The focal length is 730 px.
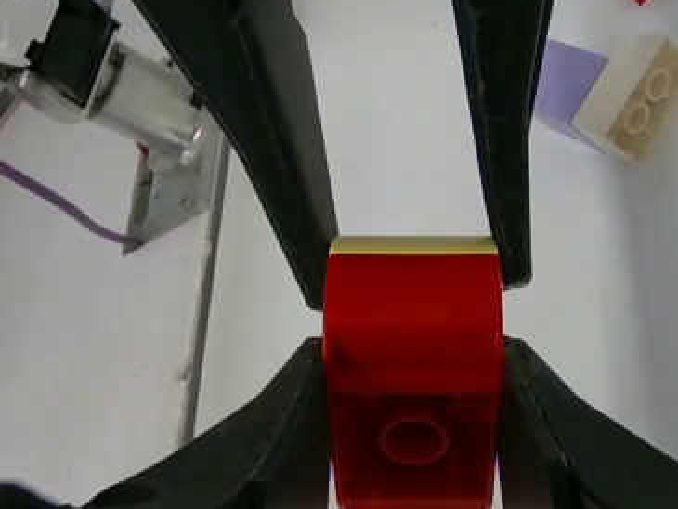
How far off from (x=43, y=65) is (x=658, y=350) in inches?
17.15

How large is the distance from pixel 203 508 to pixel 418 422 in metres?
0.073

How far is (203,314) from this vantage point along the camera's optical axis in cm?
52.4

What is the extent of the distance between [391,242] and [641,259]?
184mm

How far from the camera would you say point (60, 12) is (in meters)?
0.517

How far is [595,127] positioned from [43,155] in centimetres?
77.9

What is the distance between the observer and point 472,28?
114 mm

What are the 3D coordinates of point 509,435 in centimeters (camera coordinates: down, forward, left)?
(3.0, 11.9, -2.8)

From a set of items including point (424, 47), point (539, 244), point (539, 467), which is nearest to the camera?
point (539, 467)

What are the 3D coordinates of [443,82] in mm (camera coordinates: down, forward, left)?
(-98, 413, -60)

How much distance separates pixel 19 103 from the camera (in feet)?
3.524

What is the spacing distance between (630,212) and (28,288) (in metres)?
0.675

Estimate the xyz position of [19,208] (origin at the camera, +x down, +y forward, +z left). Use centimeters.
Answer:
(-5.4, 91.8, 37.7)

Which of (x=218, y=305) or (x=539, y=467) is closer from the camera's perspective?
(x=539, y=467)

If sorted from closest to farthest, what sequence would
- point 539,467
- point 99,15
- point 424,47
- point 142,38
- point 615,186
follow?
point 539,467 → point 615,186 → point 424,47 → point 99,15 → point 142,38

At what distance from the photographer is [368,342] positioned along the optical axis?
0.130 metres

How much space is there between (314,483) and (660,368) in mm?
198

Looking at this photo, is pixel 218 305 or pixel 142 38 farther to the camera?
pixel 142 38

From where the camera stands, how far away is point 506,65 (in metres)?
0.118

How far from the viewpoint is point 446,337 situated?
127mm

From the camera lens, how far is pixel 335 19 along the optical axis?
526 millimetres

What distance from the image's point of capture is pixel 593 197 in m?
0.312

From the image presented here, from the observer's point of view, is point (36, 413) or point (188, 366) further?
point (36, 413)
